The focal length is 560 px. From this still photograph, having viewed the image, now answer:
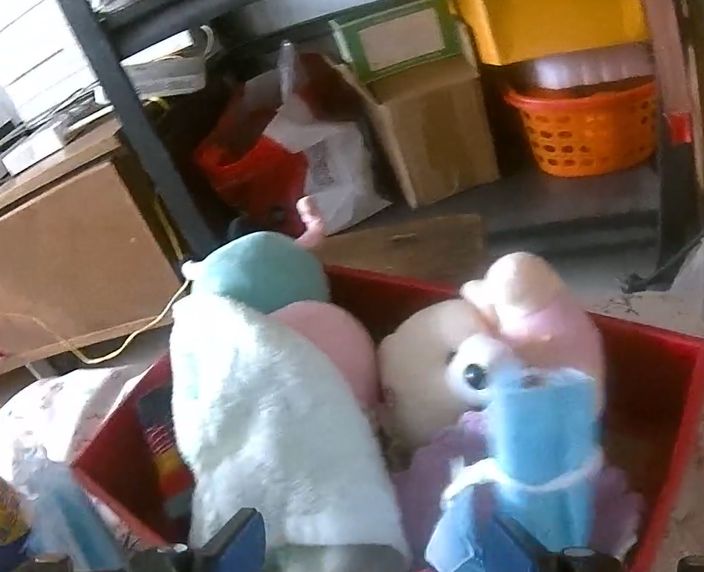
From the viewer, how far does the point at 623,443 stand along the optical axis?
9.54 inches

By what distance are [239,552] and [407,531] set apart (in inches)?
4.85

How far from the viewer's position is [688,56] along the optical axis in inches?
16.97

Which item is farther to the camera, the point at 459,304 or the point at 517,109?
the point at 517,109

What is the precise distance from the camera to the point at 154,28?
1.653 feet

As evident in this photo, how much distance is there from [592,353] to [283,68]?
0.583 meters

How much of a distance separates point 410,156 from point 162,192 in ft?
0.969

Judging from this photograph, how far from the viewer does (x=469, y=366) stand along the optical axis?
0.686ft

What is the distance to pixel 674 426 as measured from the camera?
227 mm

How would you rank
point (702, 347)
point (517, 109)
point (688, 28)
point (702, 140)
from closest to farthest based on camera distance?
point (702, 347), point (688, 28), point (702, 140), point (517, 109)

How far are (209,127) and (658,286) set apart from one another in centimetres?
59.4

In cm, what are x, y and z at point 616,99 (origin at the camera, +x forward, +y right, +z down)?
(58.6, 30.5, -23.3)

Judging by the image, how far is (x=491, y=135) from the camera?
68.0cm

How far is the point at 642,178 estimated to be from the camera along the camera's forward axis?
2.071ft

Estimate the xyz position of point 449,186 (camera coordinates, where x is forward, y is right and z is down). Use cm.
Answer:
(70.6, 12.3, -13.0)

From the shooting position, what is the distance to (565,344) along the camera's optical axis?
0.698ft

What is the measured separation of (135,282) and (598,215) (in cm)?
58.1

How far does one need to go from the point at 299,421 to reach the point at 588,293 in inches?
22.36

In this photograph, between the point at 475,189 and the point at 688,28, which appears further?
the point at 475,189

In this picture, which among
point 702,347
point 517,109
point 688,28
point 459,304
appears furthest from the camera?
point 517,109

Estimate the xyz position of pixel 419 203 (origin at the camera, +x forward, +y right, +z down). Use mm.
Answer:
(712, 84, -108)

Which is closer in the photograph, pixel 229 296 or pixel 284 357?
pixel 284 357

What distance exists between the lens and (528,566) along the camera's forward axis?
0.088 meters
